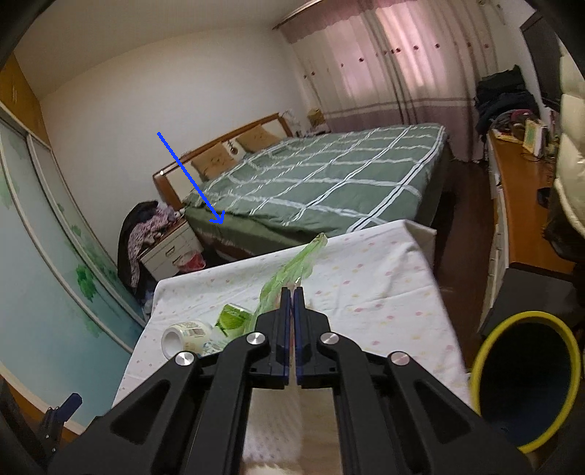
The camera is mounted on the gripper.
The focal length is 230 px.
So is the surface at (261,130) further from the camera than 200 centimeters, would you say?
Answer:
yes
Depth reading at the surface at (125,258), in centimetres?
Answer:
around 171.3 centimeters
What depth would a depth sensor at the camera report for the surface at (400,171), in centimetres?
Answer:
around 100.8 centimeters
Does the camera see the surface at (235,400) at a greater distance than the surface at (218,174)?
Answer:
no
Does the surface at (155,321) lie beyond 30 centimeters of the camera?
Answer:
yes
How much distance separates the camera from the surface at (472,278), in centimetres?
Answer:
around 100.1 centimeters
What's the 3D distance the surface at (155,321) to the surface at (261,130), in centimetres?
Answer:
around 264.8 centimeters
